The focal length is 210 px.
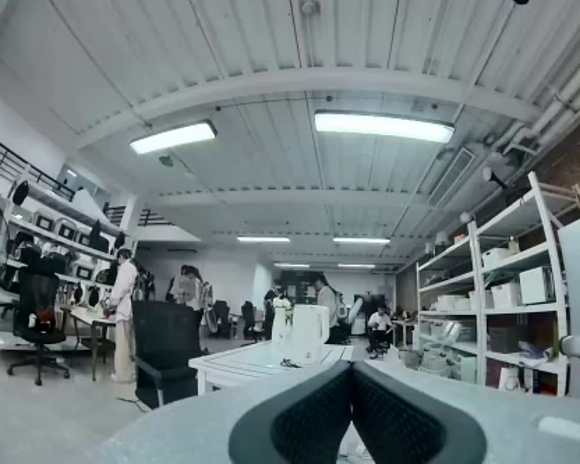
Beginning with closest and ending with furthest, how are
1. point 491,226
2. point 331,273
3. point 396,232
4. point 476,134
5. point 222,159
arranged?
point 491,226, point 476,134, point 222,159, point 396,232, point 331,273

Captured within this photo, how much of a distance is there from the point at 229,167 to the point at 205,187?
0.789 meters

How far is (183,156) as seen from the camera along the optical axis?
317.8cm

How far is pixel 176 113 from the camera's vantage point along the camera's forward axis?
2.383 meters

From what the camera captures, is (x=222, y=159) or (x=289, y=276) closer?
(x=222, y=159)

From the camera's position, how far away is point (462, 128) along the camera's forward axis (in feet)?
5.749

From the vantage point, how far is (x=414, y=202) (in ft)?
10.055

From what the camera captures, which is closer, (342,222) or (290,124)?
(290,124)

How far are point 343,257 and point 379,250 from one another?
38.65 inches

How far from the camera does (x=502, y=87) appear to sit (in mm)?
1127

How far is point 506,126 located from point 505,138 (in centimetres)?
18.7

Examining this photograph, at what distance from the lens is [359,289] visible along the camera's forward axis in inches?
208.79

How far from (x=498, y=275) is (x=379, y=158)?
6.972 feet

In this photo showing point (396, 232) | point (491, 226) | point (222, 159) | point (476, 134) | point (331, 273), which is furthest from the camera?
point (331, 273)

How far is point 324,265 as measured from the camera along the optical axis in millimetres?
5603

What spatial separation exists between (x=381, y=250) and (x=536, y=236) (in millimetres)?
3800

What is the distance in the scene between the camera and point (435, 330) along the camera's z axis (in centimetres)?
230.7

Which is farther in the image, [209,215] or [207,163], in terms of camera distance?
[209,215]

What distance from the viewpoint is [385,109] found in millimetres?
1888

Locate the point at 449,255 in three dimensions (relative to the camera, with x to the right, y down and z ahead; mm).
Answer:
(2315, 307, 2487)

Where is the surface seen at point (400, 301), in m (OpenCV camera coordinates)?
(2.978, 1.914, 4.994)

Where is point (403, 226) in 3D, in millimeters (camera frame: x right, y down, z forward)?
(2483, -173, 4209)

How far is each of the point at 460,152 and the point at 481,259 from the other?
1.257m
